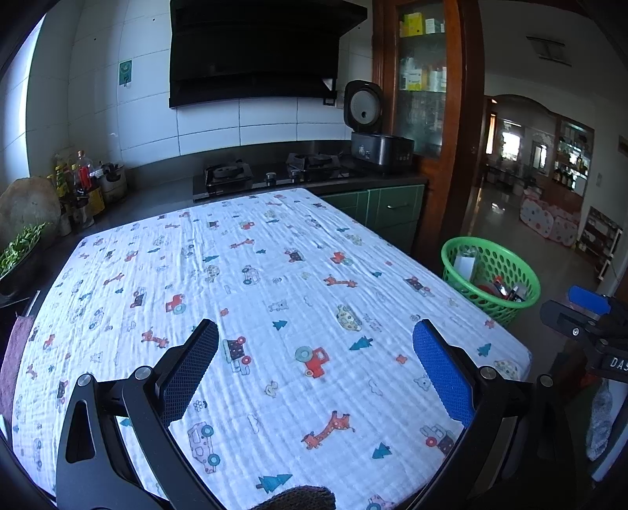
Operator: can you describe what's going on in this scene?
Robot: a gripper with two black jaws is held over a table covered in a white cloth printed with vehicles, animals and trees. behind it is a kitchen counter with a gas stove under a black hood, plus bottles and greens on the left. on the right there's a green basket, a wooden cabinet with glass shelves and a view into another room.
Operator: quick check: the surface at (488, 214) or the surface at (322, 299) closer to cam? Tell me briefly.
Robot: Should be the surface at (322, 299).
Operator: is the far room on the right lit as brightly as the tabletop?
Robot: no, it's dimmer
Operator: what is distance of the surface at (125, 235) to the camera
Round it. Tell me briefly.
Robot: 51 cm or so.
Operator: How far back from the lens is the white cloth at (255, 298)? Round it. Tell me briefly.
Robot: The white cloth at (255, 298) sits about 34 cm away.
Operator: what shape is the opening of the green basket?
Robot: round
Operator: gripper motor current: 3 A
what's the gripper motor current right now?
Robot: the gripper motor current is 3 A.
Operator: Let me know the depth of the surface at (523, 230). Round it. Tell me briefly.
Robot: It's roughly 253 cm from the lens.
